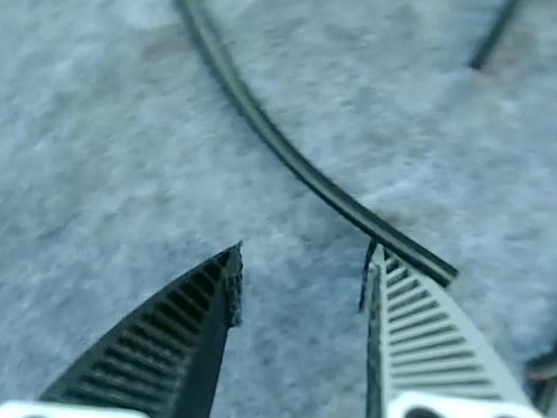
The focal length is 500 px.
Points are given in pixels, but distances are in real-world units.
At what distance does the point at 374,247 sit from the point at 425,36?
51 mm

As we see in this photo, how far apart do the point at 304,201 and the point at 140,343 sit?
2.08 inches

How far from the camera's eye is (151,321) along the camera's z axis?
0.328 feet

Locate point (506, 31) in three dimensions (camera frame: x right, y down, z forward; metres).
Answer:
(0.053, -0.041, 0.118)

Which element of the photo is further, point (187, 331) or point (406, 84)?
point (406, 84)

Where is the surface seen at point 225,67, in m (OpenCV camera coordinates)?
(-0.013, -0.036, 0.127)

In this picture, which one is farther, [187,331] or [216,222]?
[216,222]

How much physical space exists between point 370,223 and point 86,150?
77 millimetres

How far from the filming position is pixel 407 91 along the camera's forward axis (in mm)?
121

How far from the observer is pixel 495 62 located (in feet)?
0.387

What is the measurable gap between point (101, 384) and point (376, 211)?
7.2 centimetres

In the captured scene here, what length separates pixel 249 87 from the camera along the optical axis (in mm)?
127

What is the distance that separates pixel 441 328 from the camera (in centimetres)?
9.6

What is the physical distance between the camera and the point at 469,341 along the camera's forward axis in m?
0.093

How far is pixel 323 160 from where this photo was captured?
0.125 meters

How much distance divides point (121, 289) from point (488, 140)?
0.325 ft

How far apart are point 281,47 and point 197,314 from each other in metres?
0.068

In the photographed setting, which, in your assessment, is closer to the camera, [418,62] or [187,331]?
[187,331]

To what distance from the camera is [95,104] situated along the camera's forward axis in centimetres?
13.4

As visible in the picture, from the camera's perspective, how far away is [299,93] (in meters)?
0.125

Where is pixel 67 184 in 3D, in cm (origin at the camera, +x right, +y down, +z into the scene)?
(-5.7, -0.7, 13.6)
